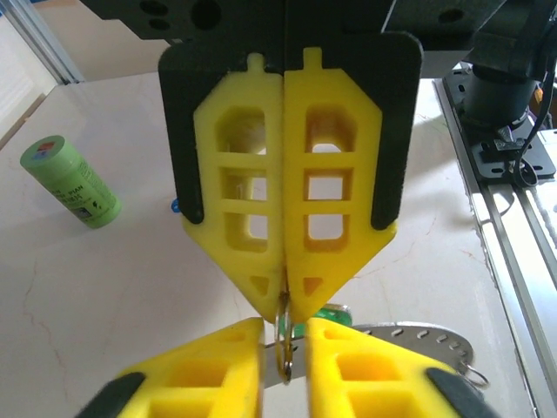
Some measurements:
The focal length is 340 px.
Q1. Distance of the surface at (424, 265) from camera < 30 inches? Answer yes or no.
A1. Yes

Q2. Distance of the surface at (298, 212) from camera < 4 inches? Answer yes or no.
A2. Yes

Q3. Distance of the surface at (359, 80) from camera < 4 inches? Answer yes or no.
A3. Yes

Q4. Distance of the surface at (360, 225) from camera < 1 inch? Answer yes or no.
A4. No

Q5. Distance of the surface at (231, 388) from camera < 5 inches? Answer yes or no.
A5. Yes

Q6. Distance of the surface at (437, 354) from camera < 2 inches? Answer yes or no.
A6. No

